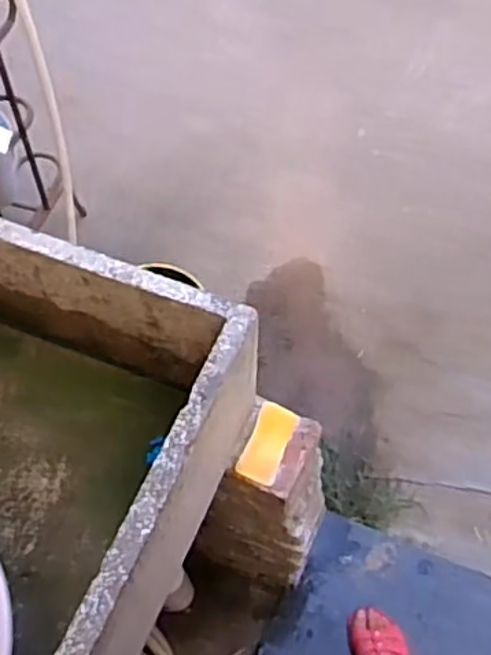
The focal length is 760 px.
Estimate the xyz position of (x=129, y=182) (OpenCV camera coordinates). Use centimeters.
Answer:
(-29.9, -37.0, 201.9)

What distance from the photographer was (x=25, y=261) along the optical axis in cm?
84.0

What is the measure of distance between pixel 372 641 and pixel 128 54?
1.71 meters

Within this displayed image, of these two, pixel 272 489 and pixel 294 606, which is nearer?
pixel 272 489

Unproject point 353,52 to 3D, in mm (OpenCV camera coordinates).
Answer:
(331, -839, 2428)

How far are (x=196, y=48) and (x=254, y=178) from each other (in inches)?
20.63

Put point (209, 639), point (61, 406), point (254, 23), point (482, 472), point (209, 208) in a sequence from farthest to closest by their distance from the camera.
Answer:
point (254, 23) → point (209, 208) → point (482, 472) → point (209, 639) → point (61, 406)

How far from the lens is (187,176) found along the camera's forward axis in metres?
2.06

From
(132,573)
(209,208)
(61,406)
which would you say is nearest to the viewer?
(132,573)

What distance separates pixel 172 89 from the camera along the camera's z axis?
86.41 inches

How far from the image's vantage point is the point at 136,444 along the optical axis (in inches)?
35.92

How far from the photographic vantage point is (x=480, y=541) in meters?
1.49

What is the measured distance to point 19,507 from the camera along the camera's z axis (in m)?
0.88

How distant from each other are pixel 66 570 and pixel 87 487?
0.10 m

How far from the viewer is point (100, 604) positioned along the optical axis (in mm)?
614

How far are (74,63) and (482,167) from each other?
113.1 cm

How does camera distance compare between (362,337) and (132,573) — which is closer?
(132,573)

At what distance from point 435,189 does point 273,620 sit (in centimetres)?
119.4

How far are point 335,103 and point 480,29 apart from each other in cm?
61.8

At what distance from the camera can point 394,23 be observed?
254.6 centimetres

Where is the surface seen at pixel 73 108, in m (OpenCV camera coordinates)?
(-0.450, -0.568, 2.067)

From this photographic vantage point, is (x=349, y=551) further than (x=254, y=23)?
No

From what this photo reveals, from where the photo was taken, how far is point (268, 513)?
101.0cm
